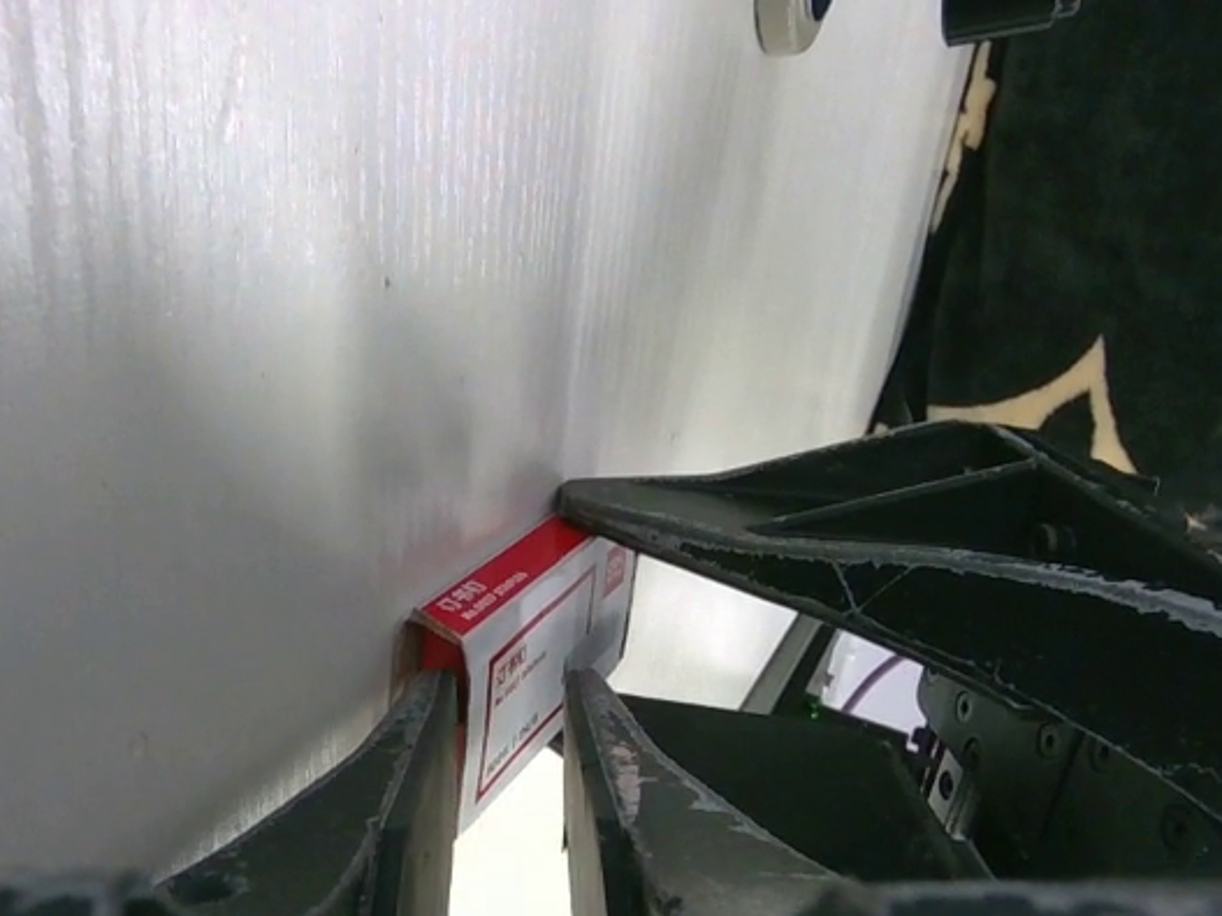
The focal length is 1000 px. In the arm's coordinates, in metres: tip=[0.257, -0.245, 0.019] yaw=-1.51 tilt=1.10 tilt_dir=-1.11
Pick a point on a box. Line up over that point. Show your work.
Box: pixel (543, 629)
Going straight down, the gripper lands at: (425, 657)
Error right in the image ≈ 0.022 m
Error up in the image ≈ -0.004 m
Image right, in the arm's axes = (cos(yaw), sin(yaw)) = (cos(-1.51), sin(-1.51)) = (0.061, -0.998)
Image up, in the arm's axes = (-sin(yaw), cos(yaw)) = (0.998, 0.061)
Move = error right × image right + error up × image up = 0.022 × (0.061, -0.998) + (-0.004) × (0.998, 0.061) = (-0.003, -0.022) m
Target = tip + move = (0.257, -0.245) + (-0.003, -0.022) = (0.254, -0.267) m
Distance to move = √((-0.003)² + (-0.022)²) = 0.022 m
Lined up before the move (within 0.02 m)? 0.022 ≥ 0.02, so no
